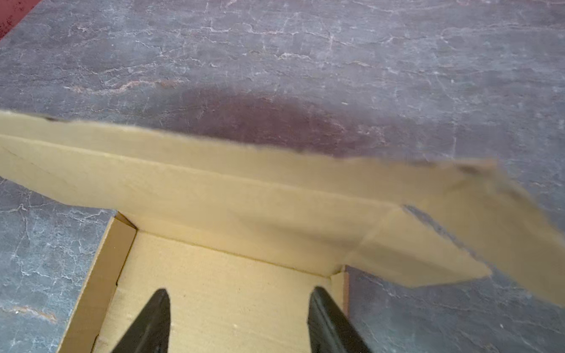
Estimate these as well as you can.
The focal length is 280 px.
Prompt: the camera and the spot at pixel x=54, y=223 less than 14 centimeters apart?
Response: No.

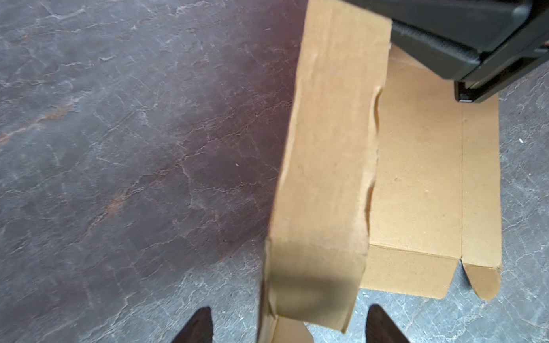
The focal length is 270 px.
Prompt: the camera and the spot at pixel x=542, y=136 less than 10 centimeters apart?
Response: No.

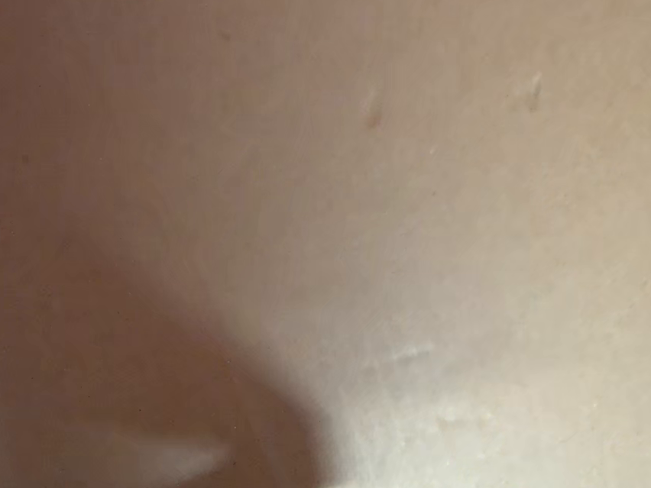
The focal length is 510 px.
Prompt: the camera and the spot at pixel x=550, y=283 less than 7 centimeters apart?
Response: No.

